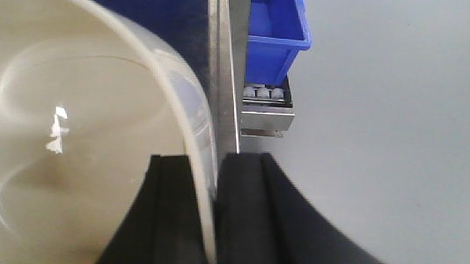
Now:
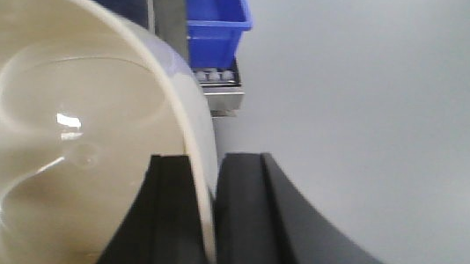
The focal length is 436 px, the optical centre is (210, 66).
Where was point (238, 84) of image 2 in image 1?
[289, 104]
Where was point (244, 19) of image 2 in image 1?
[302, 38]
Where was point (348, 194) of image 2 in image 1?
[397, 233]
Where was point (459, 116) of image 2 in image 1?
out of view
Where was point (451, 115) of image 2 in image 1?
out of view
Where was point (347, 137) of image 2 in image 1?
[399, 169]
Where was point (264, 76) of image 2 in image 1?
[312, 93]
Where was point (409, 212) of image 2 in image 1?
[464, 259]
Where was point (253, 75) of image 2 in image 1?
[301, 91]
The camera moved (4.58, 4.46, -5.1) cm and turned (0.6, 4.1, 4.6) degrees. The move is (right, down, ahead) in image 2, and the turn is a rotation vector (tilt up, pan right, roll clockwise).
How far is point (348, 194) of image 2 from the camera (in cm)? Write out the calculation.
In image 1: (397, 233)
Lens distortion: small
Corrected for the turn = (397, 233) rotated by (-0.6, -4.1, -4.6) degrees = (374, 219)
Parallax in x = 374 - 348 = 26 px
Pixels from centre = 374 - 210 = 164 px
Depth = (focal length * move right - pixels from centre * move ahead) / parallax = (436 * 4.58 - 164 * (-5.1)) / 26 = (1996.88 - (-836.4)) / 26 = 2833.28 / 26 = 109.0 cm
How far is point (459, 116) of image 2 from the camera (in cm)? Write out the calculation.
In image 1: out of view, so can't triangulate
Depth by eye ~ 127.4 cm
